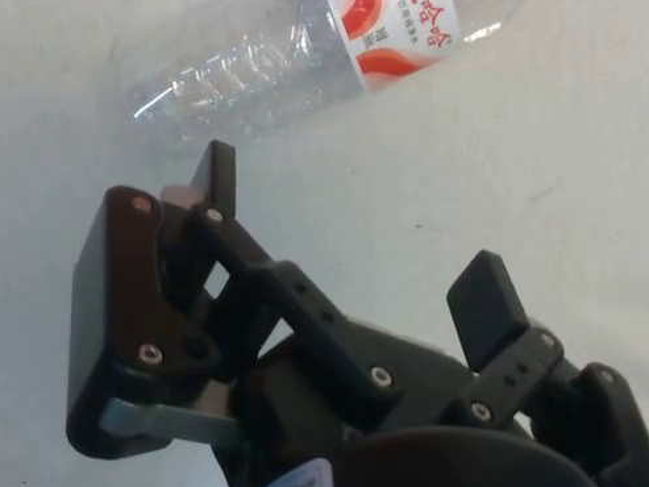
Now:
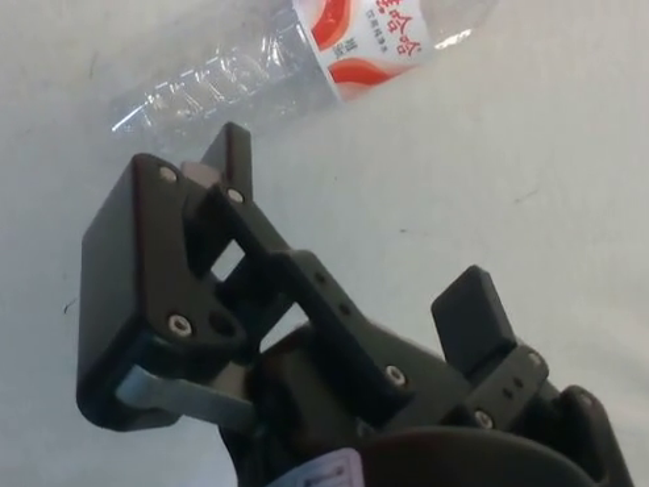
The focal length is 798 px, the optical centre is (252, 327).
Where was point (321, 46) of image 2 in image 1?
[351, 35]
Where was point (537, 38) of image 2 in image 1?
[562, 35]
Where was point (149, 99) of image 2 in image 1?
[173, 85]
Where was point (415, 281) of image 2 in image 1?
[428, 277]
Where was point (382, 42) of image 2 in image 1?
[412, 33]
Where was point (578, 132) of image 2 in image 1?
[598, 131]
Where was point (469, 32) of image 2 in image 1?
[499, 25]
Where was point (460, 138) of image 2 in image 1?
[480, 134]
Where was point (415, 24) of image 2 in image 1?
[446, 15]
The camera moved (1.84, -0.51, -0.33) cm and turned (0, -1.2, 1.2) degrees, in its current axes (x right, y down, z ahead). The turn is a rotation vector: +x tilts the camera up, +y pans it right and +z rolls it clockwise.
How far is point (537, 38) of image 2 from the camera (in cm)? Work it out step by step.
In image 1: (562, 35)
Lens distortion: small
With the camera's turn undone = (562, 35) rotated by (0, 1.2, -1.2) degrees = (575, 26)
Parallax in x = 575 - 537 = 38 px
Pixels from centre = 575 - 252 = 323 px
Depth = (focal length × move right - pixels from centre × move ahead) / parallax = (798 × 1.84 - 323 × (-0.33)) / 38 = (1468.32 - (-106.59)) / 38 = 1574.91 / 38 = 41.4 cm
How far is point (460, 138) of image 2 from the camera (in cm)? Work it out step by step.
In image 1: (480, 134)
Lens distortion: small
With the camera's turn undone = (480, 134) rotated by (0, 1.2, -1.2) degrees = (494, 128)
Parallax in x = 494 - 460 = 34 px
Pixels from centre = 494 - 252 = 242 px
Depth = (focal length × move right - pixels from centre × move ahead) / parallax = (798 × 1.84 - 242 × (-0.33)) / 34 = (1468.32 - (-79.86)) / 34 = 1548.18 / 34 = 45.5 cm
